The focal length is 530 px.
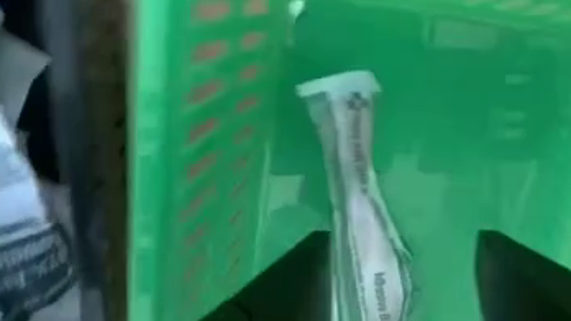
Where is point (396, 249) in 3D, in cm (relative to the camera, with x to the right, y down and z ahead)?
(2.9, 2.4, 13.8)

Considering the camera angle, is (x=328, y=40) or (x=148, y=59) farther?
(x=328, y=40)

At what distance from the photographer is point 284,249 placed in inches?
5.64

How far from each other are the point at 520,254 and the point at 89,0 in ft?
0.349

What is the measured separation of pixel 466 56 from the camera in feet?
0.396

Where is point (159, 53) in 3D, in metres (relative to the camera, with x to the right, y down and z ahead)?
(-0.017, -0.015, 0.077)

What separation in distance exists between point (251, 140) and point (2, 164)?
4.9cm

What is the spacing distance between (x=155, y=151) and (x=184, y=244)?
2.3 centimetres

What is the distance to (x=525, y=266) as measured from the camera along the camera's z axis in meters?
0.082

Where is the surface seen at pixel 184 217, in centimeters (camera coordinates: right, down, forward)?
(-1.7, 1.0, 9.6)

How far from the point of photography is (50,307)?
0.123m

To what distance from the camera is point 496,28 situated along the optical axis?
0.386 ft

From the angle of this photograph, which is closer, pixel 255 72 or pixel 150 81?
pixel 150 81

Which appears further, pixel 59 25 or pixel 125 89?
pixel 125 89

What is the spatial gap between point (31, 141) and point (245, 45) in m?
0.063

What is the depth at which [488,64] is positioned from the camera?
0.121 m

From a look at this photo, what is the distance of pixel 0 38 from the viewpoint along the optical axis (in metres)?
0.125

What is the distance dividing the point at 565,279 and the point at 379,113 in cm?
6.3

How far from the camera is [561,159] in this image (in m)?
0.125

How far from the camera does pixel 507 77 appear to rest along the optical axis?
0.396ft

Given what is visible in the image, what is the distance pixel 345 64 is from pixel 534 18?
0.044 m
